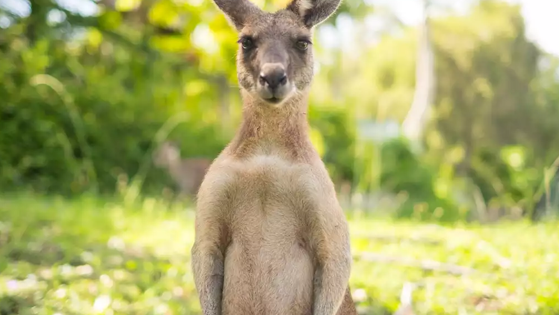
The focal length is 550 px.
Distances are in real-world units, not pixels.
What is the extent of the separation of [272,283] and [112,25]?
8304 mm

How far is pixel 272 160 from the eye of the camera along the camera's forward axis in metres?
2.10

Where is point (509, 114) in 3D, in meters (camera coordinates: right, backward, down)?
(9.10, -21.61, -1.69)

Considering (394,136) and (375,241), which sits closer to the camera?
(375,241)

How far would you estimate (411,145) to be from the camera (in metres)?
13.1

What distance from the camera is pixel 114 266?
4.61m

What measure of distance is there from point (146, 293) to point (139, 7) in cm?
846

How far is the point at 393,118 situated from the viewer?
20585 millimetres

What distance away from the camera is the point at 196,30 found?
1316 cm

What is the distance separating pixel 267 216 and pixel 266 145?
10.7 inches

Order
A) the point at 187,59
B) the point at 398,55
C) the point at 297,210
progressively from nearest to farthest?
the point at 297,210 < the point at 187,59 < the point at 398,55

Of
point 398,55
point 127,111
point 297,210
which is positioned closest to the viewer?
point 297,210

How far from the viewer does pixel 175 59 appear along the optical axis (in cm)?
1041

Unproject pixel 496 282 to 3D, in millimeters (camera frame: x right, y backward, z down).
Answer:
(1584, -4013, 911)

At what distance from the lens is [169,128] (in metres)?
10.1

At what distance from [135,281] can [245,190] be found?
101 inches

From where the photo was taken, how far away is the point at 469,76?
2177cm

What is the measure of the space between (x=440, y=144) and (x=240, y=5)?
19500 mm

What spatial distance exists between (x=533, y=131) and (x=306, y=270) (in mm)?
22090

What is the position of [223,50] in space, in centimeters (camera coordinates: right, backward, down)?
(-119, -1178, -229)

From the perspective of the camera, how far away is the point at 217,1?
236 centimetres

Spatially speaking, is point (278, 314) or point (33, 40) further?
point (33, 40)

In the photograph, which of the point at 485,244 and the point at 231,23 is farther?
the point at 485,244
